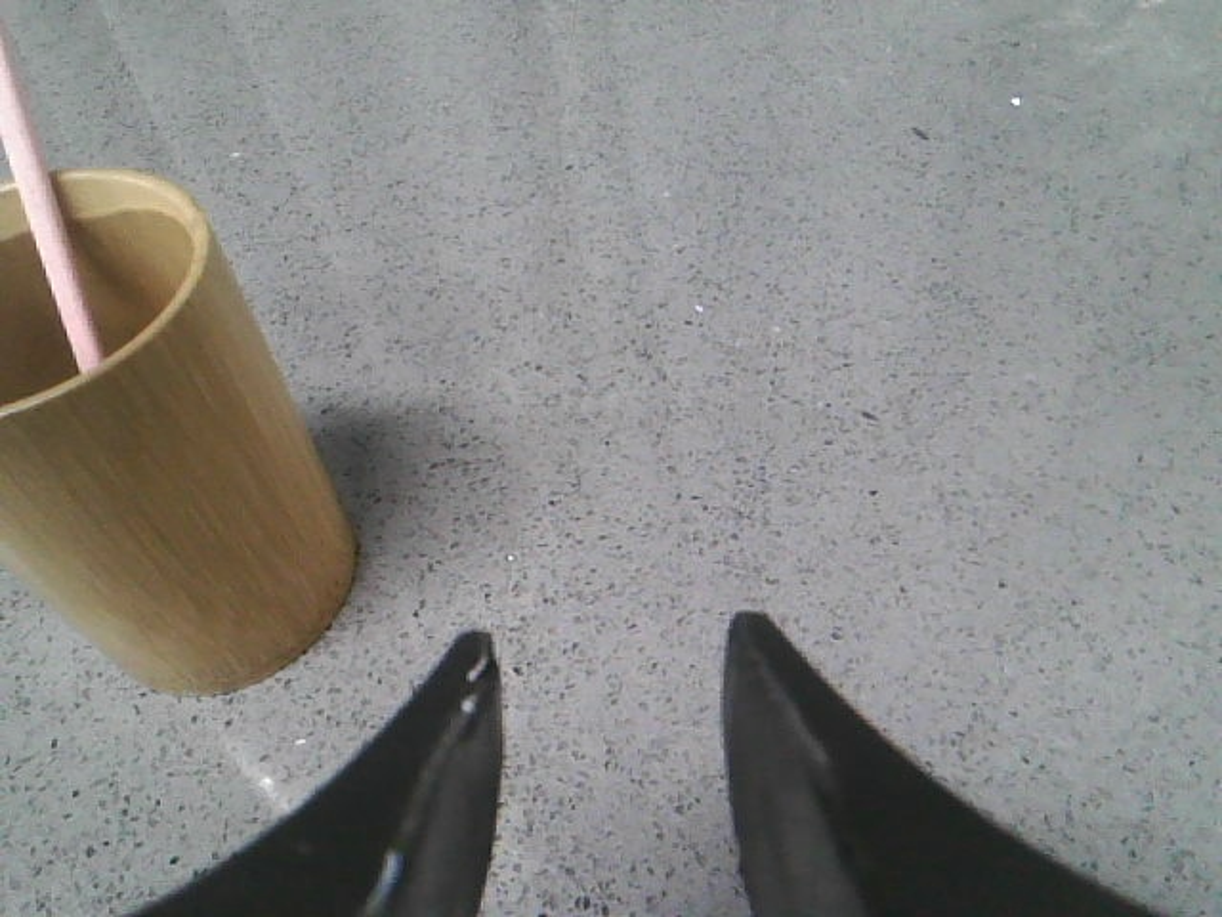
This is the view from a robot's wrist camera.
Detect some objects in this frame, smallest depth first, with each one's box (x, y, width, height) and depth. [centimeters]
1. brown cup: [0, 170, 355, 523]; 21.5 cm
2. pink straw: [0, 21, 103, 352]; 23.6 cm

